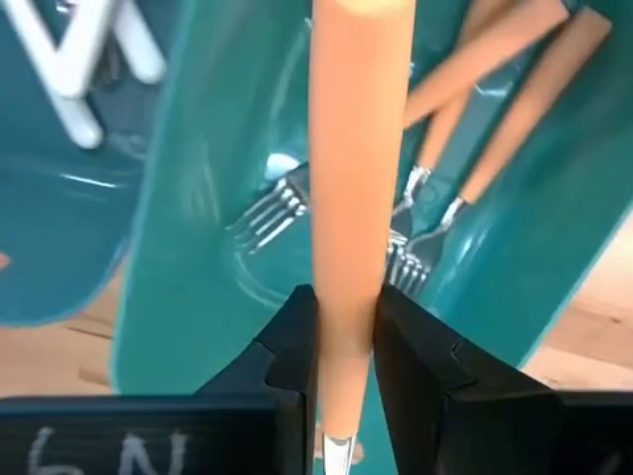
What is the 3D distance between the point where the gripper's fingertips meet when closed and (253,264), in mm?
172

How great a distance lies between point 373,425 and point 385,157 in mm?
195

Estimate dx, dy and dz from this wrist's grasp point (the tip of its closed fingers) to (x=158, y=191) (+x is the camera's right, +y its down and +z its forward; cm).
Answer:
(-6.4, -3.3, 3.8)

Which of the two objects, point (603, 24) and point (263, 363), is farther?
point (603, 24)

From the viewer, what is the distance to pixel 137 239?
0.15 meters

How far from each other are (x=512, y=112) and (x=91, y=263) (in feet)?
0.73

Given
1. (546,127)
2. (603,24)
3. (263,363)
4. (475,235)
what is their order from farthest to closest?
(475,235)
(546,127)
(603,24)
(263,363)

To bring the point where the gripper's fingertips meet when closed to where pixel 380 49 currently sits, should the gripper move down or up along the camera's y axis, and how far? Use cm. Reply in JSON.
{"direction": "up", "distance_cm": 5.1}

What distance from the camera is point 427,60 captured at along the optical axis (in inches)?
8.88

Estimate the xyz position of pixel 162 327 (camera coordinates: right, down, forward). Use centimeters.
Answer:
(-6.9, 4.0, 19.1)

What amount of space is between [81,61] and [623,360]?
0.39 meters

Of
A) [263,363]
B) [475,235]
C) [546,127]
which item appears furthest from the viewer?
[475,235]

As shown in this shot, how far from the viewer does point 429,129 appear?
0.23 m

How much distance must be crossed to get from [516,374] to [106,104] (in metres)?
0.25

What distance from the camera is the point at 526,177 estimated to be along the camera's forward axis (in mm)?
247

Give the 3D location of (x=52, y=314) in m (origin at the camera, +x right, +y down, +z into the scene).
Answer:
(-0.101, 0.030, 0.163)

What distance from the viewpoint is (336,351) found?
0.10 m

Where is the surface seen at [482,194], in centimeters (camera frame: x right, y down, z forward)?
(9.8, -2.5, 25.5)

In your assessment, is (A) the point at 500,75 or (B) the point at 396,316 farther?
(A) the point at 500,75

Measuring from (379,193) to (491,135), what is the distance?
18.2cm

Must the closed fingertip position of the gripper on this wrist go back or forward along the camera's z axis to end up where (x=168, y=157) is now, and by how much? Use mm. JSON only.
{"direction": "forward", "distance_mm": 35}

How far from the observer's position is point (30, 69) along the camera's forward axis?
23.5 centimetres

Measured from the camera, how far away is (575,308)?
28.6cm

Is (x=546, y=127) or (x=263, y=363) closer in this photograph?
(x=263, y=363)

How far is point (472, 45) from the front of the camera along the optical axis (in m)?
0.20

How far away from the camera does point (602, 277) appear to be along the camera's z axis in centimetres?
27.7
